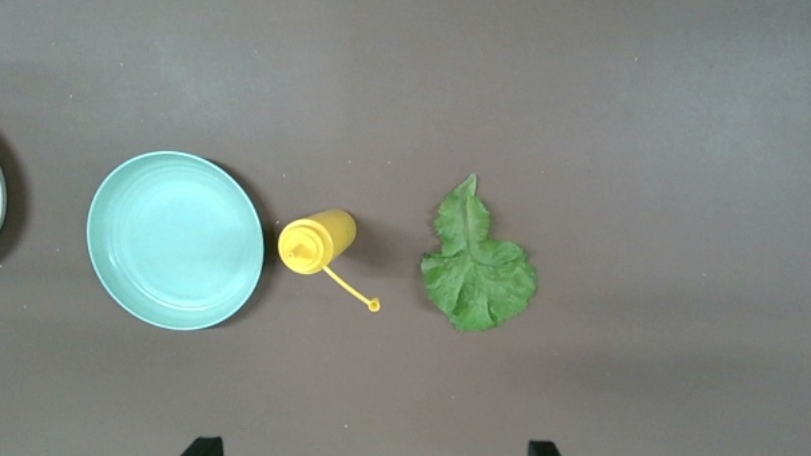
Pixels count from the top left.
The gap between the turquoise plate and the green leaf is 173 mm.
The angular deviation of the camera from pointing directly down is 8°.
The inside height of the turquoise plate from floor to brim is 19 mm.
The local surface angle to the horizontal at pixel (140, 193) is 14°.
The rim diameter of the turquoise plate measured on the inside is 186 mm.
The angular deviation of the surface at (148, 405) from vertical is 90°.
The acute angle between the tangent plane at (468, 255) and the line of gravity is 84°.
